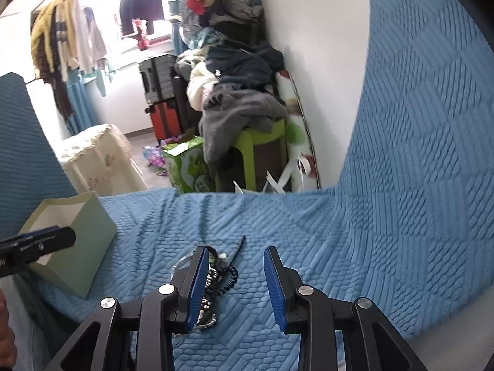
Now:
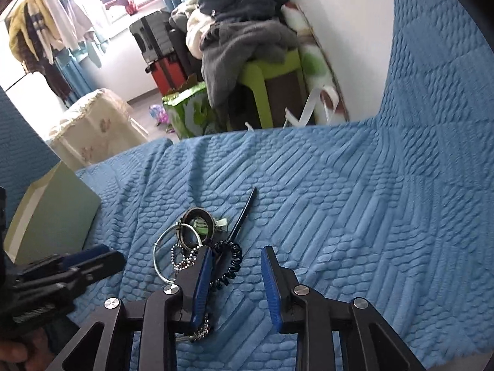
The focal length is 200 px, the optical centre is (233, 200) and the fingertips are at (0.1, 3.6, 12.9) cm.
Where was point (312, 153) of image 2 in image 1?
[284, 213]
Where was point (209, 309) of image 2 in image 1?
[213, 309]
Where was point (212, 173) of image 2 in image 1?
[213, 223]
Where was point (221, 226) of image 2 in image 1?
[222, 258]
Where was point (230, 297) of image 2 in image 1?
[228, 301]
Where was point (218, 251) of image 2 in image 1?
[220, 273]
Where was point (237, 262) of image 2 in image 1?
[232, 280]
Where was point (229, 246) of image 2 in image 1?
[229, 269]
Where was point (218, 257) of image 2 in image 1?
[220, 277]
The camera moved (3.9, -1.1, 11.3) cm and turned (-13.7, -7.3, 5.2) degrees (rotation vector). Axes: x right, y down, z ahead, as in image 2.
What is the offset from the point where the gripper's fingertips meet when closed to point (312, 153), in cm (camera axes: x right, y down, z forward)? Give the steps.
In image 1: (284, 213)
Lens distortion: small
With the camera's turn undone = (284, 213) rotated by (13.7, 7.3, -5.2) degrees = (312, 158)
Disparity in y = 158 - 153 = 5 px, too small to triangulate
Depth ≈ 24.6 cm
Right of the camera ≈ 10.5 cm
Down from the camera ≈ -6.3 cm
Offset = (right, down, depth) - fingertips = (10.5, -6.3, 24.6) - (0.1, 3.6, 12.9) = (10.4, -9.9, 11.7) cm
Between the fingers? no
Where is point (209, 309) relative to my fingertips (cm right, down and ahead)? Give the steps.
In image 1: (213, 309)
Lens distortion: too large to triangulate
Depth ≈ 16.2 cm
Right of the camera ≈ -2.2 cm
Down from the camera ≈ 9.9 cm
Offset = (right, down, depth) - fingertips = (-2.2, 9.9, 16.2) - (0.1, 3.6, 12.9) = (-2.3, 6.3, 3.3) cm
Between the fingers? no
